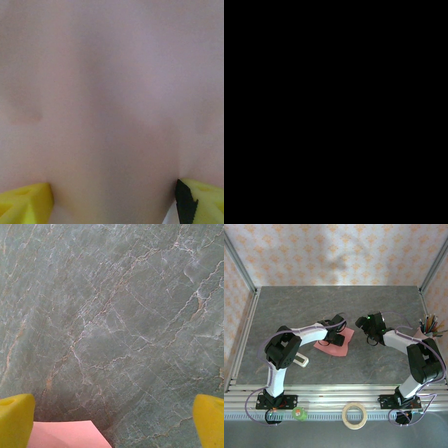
- What is the Euclidean distance from the gripper fingertips to the paper at <113, 122> (mm)?
- about 33 mm
